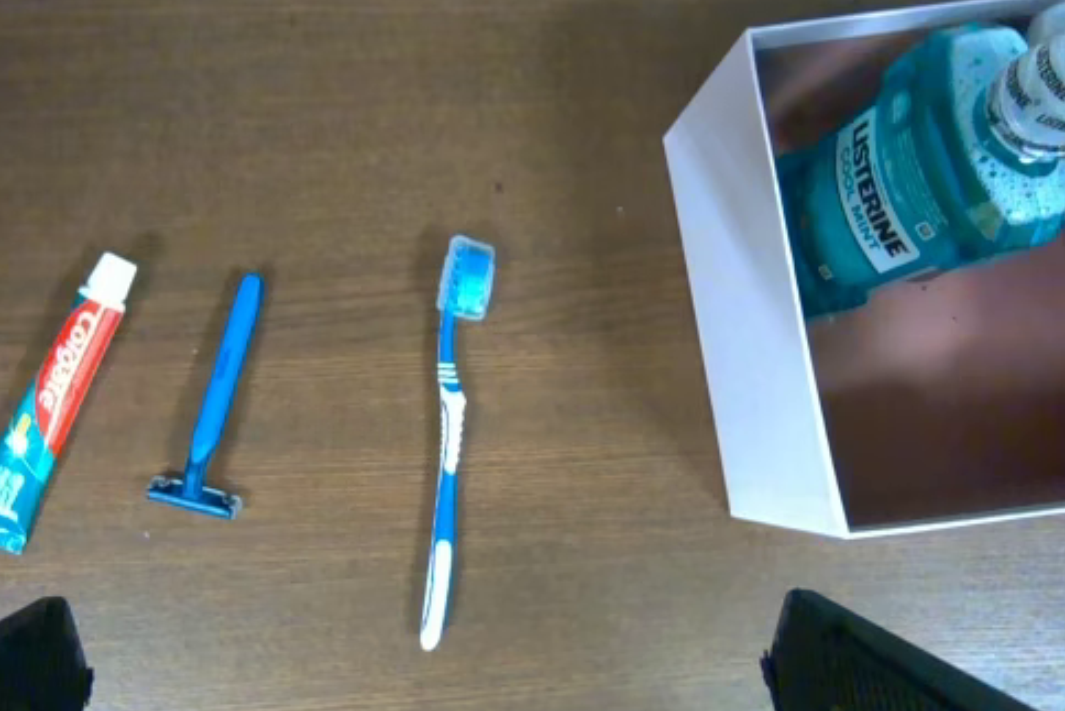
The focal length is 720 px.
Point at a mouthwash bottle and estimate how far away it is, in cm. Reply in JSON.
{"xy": [927, 192], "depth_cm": 22.9}
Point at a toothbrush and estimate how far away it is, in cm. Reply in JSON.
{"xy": [467, 271], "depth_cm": 33.3}
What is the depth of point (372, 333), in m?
0.34
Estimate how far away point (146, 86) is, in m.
0.36
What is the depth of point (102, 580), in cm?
33.0
